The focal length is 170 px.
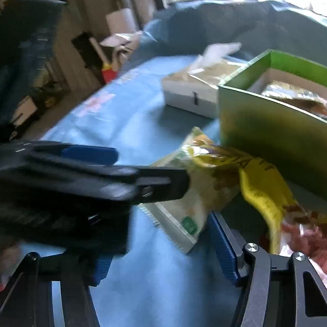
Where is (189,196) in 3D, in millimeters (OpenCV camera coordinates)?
(20, 25, 132)

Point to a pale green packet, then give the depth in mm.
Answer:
(190,201), 130 mm

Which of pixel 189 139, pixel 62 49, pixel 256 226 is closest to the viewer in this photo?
pixel 256 226

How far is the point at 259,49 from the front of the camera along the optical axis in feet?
1.09

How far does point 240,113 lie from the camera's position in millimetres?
132

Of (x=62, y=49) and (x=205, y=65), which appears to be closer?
(x=205, y=65)

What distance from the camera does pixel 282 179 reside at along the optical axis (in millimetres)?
103

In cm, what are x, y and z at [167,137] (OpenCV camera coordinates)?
(0.4, -3.1, 20.5)

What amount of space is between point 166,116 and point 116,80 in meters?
0.25

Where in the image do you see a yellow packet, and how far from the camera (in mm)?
(264, 189), 103 mm

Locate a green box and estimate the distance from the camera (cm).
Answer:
(304, 144), 10.0 cm

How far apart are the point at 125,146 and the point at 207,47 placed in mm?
431

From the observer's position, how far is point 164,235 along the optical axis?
128mm

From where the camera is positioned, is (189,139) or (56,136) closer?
(189,139)

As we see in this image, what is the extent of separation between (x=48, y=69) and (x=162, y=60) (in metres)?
2.05

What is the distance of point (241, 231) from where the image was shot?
116 millimetres

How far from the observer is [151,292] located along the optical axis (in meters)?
0.10

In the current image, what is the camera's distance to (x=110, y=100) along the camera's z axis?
31.0cm

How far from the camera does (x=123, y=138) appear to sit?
217mm

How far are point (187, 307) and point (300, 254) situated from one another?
7.8 centimetres
